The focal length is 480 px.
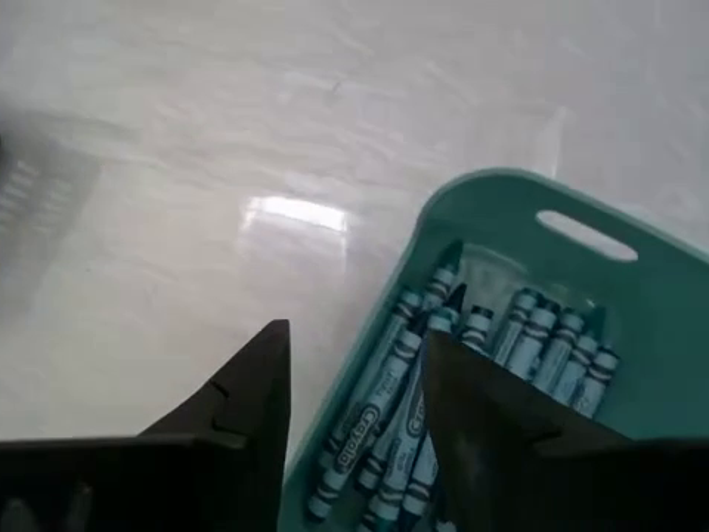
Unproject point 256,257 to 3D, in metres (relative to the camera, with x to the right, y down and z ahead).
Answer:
(-0.044, -0.004, 0.211)

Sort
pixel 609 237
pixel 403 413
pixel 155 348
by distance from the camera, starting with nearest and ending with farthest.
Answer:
pixel 609 237, pixel 403 413, pixel 155 348

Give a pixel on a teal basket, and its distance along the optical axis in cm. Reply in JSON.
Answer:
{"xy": [675, 355], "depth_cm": 16.9}

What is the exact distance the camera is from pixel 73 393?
20.3 centimetres

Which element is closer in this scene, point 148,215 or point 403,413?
point 403,413

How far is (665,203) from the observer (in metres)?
0.21

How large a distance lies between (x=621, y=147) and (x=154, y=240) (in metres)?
0.21

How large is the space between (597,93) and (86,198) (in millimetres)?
238

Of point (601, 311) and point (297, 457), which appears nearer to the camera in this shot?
point (297, 457)

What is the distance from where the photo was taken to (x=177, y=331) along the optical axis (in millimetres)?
207

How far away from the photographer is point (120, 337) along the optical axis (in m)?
0.21

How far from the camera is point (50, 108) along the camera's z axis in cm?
22.3

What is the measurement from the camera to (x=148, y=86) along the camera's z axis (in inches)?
8.82

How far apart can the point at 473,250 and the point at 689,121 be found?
4.34 inches

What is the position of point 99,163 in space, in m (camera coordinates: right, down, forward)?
(-0.122, -0.049, 0.219)

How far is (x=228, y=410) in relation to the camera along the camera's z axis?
0.214ft

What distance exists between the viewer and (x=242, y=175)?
21.6cm

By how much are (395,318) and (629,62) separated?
15.5 centimetres
